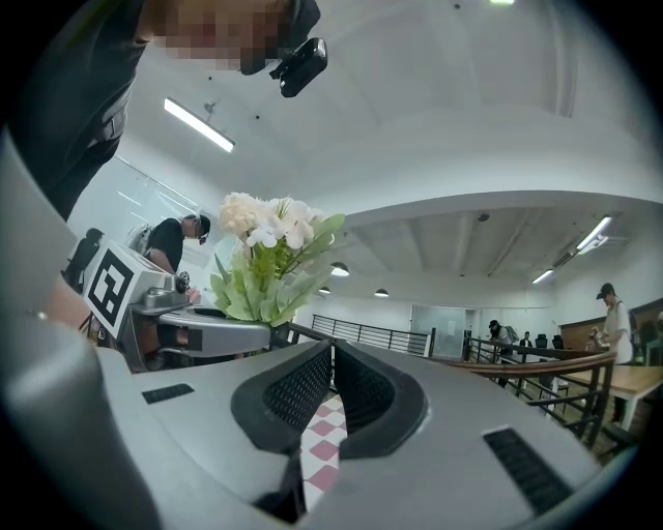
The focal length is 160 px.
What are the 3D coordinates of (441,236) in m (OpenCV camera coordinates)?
(2.991, -0.699, 3.777)

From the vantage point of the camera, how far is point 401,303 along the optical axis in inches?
257.80

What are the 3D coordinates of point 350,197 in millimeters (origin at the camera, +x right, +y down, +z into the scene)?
(205, -764, 1759)

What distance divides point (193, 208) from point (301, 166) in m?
2.415

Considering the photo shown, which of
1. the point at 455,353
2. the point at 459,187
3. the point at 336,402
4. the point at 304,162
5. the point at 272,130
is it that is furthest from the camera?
the point at 455,353

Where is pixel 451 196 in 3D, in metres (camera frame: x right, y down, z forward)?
(0.966, -0.540, 1.048)

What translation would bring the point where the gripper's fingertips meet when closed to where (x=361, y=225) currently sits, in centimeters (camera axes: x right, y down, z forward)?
(32.5, -47.3, 163.8)

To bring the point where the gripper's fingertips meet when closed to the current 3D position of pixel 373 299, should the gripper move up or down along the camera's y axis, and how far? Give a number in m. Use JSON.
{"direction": "down", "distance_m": 1.767}

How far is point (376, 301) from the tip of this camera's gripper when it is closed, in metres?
7.558

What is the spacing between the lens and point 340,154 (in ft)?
7.814

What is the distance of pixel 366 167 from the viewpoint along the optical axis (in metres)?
1.847

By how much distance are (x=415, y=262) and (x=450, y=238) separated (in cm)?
184.7

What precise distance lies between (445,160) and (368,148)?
3.996ft

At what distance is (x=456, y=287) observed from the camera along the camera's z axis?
5428mm

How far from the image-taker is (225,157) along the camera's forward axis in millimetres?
2641

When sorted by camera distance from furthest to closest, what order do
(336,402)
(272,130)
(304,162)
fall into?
(304,162) > (272,130) > (336,402)

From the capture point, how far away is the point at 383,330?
651.8cm

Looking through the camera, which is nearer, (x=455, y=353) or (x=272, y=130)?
(x=272, y=130)

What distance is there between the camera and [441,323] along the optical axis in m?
5.783

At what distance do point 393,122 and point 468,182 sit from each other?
1.742 metres

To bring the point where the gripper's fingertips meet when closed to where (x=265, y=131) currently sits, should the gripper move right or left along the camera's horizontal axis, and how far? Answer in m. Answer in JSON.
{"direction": "left", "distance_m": 1.256}

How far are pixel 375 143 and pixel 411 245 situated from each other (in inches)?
134.90

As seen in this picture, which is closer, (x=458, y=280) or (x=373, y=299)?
(x=458, y=280)

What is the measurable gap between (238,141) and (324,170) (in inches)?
77.77

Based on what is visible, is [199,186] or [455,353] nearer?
[199,186]

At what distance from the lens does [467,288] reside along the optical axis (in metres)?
5.158

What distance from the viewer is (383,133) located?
195.0 centimetres
